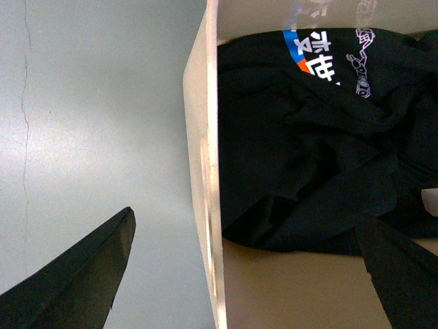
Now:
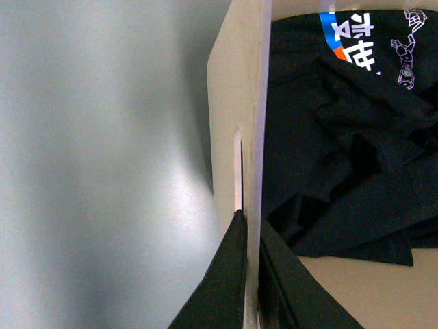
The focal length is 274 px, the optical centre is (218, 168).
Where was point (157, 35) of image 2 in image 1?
out of view
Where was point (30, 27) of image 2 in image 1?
out of view
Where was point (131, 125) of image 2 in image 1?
[105, 95]
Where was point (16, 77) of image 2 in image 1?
out of view
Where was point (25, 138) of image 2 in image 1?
out of view
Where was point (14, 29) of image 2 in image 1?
out of view
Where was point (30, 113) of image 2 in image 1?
out of view
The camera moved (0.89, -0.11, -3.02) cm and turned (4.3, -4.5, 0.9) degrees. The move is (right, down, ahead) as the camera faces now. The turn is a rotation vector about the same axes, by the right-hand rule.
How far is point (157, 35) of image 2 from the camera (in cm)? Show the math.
Same point in image 1: out of view, so can't triangulate
Depth by eye ≈ 31.3 cm
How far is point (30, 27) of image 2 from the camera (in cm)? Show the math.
Same point in image 1: out of view, so can't triangulate
Depth by eye ≈ 29.7 cm
